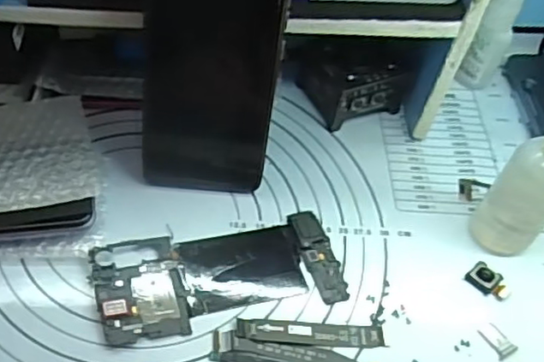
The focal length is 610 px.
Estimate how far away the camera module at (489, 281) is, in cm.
36.6
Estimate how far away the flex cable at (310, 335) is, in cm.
34.0
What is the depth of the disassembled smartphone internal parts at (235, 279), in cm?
35.9
